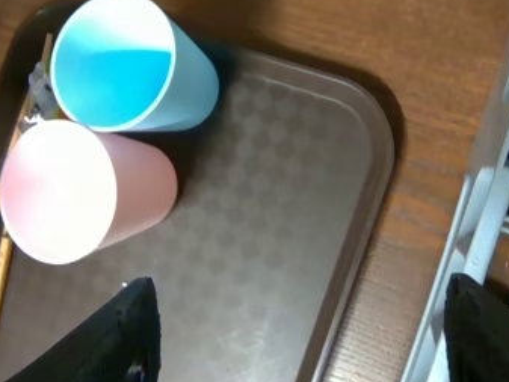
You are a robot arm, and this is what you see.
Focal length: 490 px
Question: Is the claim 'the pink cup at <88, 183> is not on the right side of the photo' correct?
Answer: yes

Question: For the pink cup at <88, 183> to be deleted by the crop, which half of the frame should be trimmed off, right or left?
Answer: left

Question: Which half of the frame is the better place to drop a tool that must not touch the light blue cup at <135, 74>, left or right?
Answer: right

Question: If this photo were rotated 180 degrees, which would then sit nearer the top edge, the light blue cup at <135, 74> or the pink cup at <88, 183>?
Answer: the pink cup

